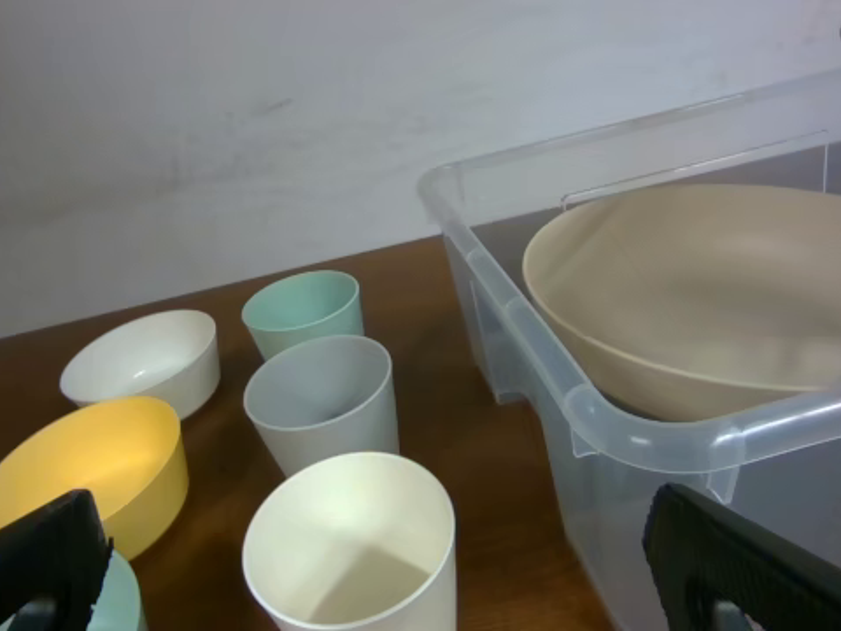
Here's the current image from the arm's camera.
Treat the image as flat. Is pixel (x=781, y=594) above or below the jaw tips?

Below

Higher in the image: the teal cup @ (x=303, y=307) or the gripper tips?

The teal cup @ (x=303, y=307)

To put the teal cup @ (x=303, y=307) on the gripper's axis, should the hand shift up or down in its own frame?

down

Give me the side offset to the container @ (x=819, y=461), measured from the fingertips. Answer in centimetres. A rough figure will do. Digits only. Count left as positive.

-12

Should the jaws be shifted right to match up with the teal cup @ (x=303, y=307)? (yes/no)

No

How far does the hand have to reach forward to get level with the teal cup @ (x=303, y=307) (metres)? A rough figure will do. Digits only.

0.29

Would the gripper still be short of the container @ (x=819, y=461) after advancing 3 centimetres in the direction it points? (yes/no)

Yes

